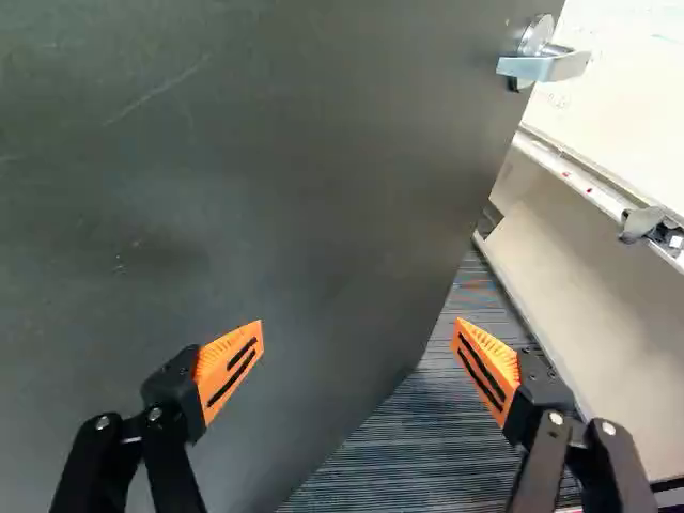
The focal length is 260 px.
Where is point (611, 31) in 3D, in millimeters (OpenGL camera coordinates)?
(752, 680, -683)

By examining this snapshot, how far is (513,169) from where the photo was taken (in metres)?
1.579

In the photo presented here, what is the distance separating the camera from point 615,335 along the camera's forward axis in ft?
2.687

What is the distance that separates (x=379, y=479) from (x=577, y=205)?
48.44 inches

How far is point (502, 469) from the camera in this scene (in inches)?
31.67

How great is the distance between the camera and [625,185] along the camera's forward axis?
0.677 m

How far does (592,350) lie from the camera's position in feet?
2.903

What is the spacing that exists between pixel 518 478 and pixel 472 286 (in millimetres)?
1417

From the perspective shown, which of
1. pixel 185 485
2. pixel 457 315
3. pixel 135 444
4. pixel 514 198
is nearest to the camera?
pixel 185 485

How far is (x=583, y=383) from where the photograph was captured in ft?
2.978

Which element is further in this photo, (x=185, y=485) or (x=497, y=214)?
(x=497, y=214)

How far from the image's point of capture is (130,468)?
103 mm

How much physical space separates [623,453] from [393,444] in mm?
944

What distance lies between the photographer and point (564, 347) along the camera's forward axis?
3.243ft

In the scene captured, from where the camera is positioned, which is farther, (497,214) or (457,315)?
(497,214)

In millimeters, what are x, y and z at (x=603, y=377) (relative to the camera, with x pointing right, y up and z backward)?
(864, -379, -841)

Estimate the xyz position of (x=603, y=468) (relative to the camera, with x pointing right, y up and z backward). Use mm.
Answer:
(92, -73, -87)

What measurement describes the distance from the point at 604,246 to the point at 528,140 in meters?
0.506

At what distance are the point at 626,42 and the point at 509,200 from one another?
1032mm

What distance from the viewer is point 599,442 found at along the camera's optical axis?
0.091 m

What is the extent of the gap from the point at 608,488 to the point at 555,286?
124.5 cm

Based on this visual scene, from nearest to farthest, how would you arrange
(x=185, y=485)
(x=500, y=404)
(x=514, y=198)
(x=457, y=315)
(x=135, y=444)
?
(x=185, y=485), (x=135, y=444), (x=500, y=404), (x=457, y=315), (x=514, y=198)
